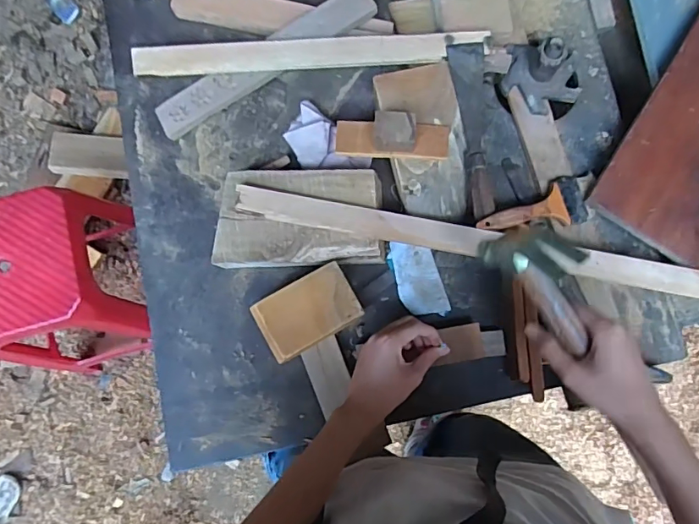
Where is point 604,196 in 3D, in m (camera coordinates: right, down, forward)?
(0.320, -0.082, 0.588)

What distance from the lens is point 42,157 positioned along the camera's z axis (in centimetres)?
144.3

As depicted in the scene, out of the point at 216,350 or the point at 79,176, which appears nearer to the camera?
the point at 216,350

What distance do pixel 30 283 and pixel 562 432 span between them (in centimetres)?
123.0

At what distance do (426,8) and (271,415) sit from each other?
1.882 feet

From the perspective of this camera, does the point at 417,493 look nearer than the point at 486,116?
Yes

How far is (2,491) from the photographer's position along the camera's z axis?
1.308 meters

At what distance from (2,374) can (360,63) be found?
1.347 meters

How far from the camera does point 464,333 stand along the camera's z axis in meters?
0.563

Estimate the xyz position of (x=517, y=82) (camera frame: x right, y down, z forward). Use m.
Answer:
(0.223, -0.236, 0.640)

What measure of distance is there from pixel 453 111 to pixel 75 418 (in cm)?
128.4

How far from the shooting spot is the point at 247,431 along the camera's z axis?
57.6 centimetres

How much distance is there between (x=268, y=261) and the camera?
1.895ft

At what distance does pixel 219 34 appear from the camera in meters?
0.692

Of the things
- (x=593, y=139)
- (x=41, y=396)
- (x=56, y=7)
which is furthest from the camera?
(x=56, y=7)

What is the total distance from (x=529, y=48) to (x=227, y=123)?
1.337 feet

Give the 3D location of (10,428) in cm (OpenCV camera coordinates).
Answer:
(-90.4, 45.1, 135.6)

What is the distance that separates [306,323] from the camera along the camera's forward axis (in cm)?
55.5

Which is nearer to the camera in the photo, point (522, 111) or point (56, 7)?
point (522, 111)

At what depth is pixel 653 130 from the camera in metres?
0.600

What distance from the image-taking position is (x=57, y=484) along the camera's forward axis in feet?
4.289

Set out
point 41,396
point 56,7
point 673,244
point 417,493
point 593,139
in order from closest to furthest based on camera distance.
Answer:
point 417,493 → point 673,244 → point 593,139 → point 41,396 → point 56,7

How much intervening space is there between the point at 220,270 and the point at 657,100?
0.596 m
